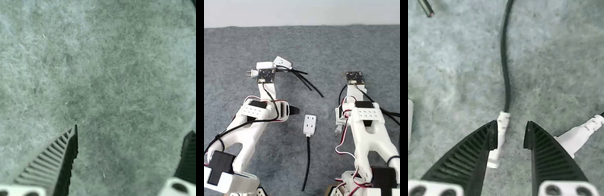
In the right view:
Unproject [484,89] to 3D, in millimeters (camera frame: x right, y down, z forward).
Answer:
(-16, -7, 137)

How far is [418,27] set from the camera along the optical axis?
0.129m

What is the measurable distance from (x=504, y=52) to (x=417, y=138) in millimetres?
95

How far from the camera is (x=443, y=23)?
0.422ft

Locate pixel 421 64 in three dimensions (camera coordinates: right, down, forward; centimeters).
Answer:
(-6.1, -2.4, 13.5)

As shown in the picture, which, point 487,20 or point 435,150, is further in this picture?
point 435,150

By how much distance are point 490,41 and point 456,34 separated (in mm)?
24

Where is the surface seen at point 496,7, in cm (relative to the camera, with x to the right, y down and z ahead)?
(-0.6, -6.2, 12.5)

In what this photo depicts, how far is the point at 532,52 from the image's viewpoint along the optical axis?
13.1 cm

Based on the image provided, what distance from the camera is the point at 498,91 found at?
0.137 m

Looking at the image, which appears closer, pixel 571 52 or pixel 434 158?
pixel 571 52

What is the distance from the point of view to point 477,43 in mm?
130

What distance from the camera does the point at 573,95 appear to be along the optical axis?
0.137 meters

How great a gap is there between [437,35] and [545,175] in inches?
4.42

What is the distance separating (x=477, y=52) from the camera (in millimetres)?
131

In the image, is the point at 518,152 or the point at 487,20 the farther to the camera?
the point at 518,152

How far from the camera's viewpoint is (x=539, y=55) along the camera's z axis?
13.1cm

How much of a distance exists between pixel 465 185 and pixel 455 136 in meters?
0.070

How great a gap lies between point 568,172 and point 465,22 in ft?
0.366

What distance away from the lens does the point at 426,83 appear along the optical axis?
0.450 ft

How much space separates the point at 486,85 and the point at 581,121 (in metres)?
0.076
